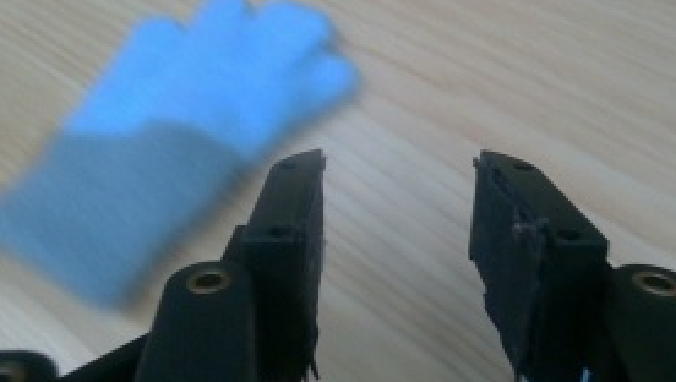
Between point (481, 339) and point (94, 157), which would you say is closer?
point (481, 339)

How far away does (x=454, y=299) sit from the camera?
6.30 inches

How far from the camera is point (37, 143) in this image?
0.631ft

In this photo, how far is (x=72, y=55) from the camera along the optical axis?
0.21 meters

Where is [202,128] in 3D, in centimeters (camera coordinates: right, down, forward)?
(-4.6, -2.1, 18.0)

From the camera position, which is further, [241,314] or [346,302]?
[346,302]

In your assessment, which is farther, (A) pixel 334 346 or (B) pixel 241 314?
(A) pixel 334 346

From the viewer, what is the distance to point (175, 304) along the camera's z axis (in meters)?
0.07

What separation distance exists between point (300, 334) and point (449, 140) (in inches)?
4.66

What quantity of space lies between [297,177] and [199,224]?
8.7 centimetres

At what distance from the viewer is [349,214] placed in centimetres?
17.4

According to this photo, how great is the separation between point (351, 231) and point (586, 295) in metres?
0.10

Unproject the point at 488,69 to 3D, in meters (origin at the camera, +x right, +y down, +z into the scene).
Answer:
(0.056, -0.045, 0.196)

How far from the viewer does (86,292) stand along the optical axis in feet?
0.51

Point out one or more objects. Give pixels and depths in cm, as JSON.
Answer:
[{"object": "glove", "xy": [177, 167], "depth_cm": 17.3}]

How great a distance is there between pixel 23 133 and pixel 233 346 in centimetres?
17.2

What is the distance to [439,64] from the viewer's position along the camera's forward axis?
0.20 m

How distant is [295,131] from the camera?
0.619 feet
